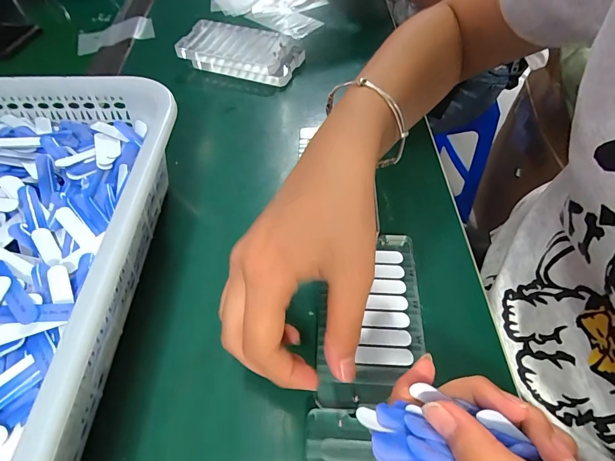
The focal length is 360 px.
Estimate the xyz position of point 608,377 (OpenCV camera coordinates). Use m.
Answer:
(0.175, 0.086, 0.208)

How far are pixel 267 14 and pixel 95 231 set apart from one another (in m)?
0.41

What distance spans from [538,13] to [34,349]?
369 millimetres

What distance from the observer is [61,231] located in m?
0.23

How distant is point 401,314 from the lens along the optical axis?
0.24 metres

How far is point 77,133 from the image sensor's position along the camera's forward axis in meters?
0.29

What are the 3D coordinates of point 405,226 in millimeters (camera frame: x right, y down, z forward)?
(82, -3, 298)

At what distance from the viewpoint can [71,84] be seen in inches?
10.98

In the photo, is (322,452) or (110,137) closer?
(322,452)

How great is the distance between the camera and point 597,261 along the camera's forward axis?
0.617 ft

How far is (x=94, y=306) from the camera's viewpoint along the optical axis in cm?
17.0

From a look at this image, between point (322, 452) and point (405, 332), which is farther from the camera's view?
point (405, 332)

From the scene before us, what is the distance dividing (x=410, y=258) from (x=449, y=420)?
13.3cm

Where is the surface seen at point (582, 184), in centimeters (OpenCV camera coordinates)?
(14.9, -2.5, 19.4)

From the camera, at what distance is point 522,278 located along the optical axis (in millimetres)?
273

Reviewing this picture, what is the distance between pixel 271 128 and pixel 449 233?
0.20m

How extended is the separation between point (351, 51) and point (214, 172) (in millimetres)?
290

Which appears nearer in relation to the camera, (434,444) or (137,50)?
(434,444)

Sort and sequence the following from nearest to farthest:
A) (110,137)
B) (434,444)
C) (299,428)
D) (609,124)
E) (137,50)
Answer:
(434,444) < (609,124) < (299,428) < (110,137) < (137,50)

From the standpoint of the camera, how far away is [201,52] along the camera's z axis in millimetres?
408

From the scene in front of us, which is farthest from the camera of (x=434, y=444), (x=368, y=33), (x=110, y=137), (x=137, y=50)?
(x=368, y=33)

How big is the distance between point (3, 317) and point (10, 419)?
53 mm

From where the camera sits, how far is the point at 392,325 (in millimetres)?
235
